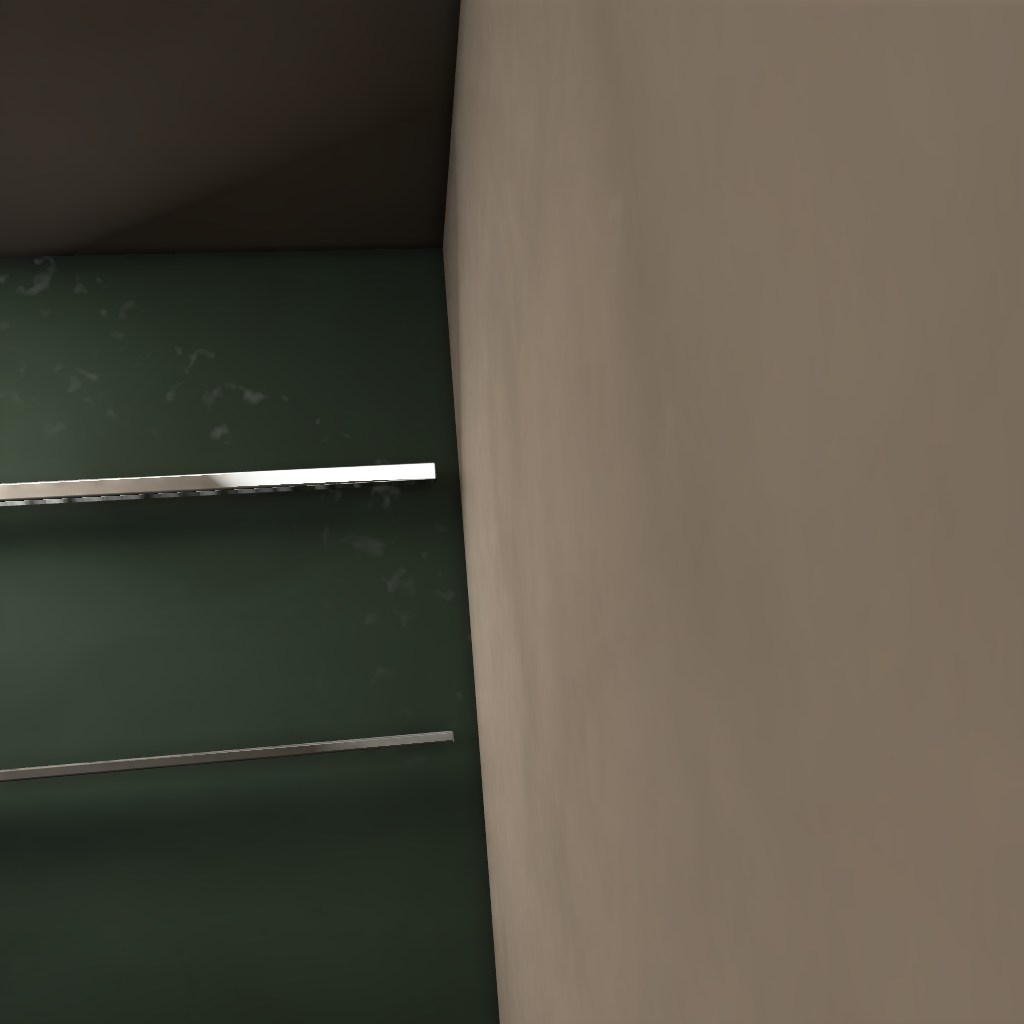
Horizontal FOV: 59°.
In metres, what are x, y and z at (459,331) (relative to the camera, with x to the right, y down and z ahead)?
(-0.095, -0.326, 1.646)

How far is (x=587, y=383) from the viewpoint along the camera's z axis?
0.612 metres

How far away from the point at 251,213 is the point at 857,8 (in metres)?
1.697

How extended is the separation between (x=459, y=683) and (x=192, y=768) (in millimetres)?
511

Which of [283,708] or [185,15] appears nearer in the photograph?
[185,15]

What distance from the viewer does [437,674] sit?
175.7 centimetres

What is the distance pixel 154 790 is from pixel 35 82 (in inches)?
46.86

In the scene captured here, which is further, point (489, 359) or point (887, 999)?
point (489, 359)

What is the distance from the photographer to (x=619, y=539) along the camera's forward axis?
1.798 feet

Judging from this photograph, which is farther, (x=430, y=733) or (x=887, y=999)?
(x=430, y=733)

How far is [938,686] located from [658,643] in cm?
25.2

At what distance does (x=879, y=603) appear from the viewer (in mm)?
254

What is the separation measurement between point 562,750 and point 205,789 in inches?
43.27

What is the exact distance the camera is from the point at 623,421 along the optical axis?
52.3 centimetres

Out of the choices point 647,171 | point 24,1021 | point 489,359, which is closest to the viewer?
point 647,171

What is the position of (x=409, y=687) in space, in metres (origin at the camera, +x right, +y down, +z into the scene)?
(-0.196, 0.336, 1.745)

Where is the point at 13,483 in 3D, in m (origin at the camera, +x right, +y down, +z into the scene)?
(-0.923, -0.053, 1.688)

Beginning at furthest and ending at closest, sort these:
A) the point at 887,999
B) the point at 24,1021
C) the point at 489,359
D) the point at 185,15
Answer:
the point at 24,1021 > the point at 185,15 > the point at 489,359 > the point at 887,999

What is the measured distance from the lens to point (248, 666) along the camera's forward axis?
67.77 inches

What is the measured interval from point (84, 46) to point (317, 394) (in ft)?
2.385

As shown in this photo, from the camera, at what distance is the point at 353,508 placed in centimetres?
181.2

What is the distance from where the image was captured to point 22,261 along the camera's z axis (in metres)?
1.852

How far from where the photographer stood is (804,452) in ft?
0.969
